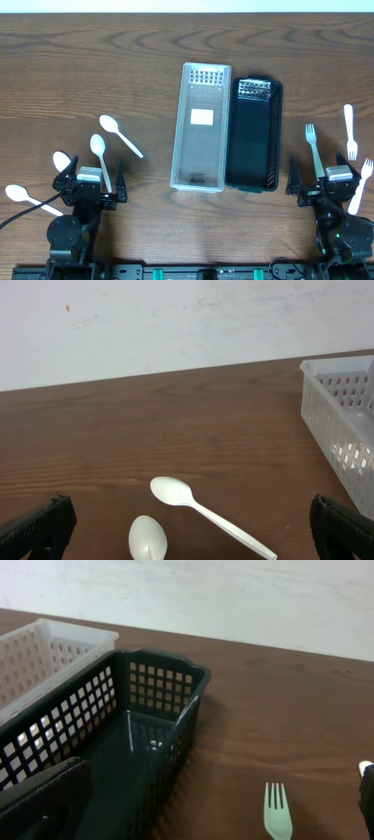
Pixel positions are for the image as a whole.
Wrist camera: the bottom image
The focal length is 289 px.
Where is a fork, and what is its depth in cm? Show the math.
Location: (277, 812)
Edges: (263, 813), (289, 810)
Size in the image = √((289 - 263)² + (813 - 810)²) = 26 px
Actual size ≈ 2.6 cm
Distance from the camera = focal length × actual size / size in the image = 289 × 2.6 / 26 = 28.9 cm
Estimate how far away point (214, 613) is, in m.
0.571
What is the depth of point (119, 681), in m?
0.350
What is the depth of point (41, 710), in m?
0.247
